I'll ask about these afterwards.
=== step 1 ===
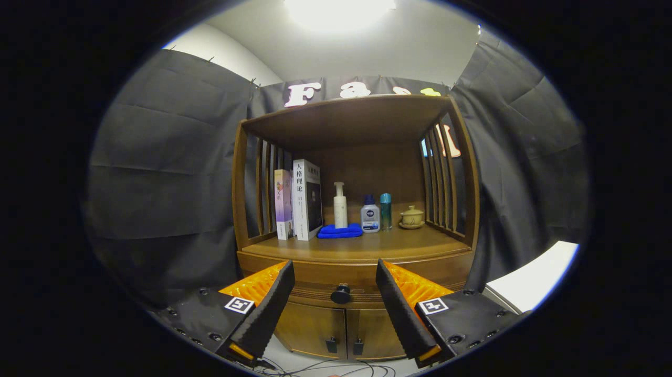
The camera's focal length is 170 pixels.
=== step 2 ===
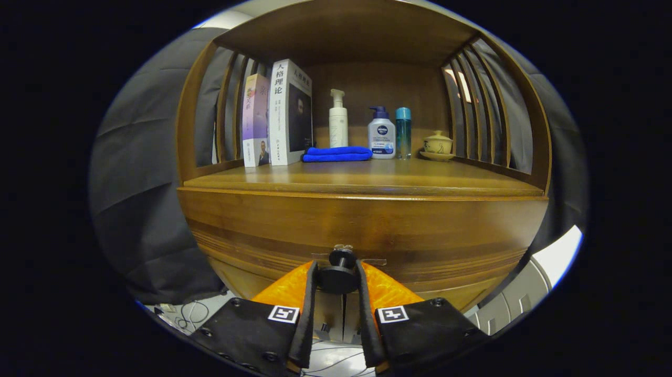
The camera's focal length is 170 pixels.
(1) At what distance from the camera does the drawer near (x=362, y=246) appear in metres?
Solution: 0.152
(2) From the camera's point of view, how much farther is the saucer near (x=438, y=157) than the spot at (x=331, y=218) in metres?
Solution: 0.200
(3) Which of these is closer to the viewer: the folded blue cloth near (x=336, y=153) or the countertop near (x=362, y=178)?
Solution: countertop
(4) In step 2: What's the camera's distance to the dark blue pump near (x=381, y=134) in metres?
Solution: 0.343
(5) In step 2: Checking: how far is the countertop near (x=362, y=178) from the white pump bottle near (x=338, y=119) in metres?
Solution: 0.251
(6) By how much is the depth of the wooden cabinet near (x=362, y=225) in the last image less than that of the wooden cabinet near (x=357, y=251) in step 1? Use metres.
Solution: 0.223
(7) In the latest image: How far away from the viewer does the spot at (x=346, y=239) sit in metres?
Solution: 0.153
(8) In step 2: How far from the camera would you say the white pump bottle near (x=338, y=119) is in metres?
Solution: 0.352
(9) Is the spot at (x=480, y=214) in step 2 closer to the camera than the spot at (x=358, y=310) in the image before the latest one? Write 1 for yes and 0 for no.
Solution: 1
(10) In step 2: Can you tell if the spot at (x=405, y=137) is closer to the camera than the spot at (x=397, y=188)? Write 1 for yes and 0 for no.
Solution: 0
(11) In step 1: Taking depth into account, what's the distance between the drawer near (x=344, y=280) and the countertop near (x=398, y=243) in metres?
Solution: 0.178
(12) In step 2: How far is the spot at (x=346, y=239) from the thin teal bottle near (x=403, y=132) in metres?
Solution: 0.324
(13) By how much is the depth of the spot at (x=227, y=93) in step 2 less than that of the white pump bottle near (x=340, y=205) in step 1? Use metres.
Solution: 0.328
